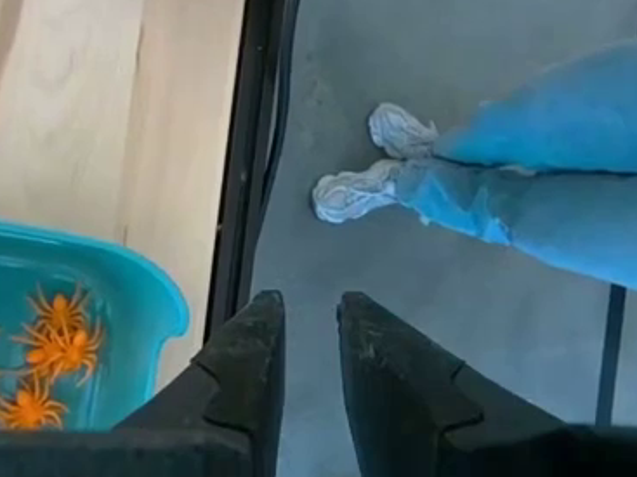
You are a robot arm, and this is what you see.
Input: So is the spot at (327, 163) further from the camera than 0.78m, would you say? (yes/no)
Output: Yes
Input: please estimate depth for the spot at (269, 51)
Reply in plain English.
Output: That's 0.30m.
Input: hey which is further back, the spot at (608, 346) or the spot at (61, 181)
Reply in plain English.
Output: The spot at (608, 346) is the more distant one.
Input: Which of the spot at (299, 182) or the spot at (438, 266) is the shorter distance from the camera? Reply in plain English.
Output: Closer: the spot at (299, 182)
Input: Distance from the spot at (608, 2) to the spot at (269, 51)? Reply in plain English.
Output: Looks like 1.69m.
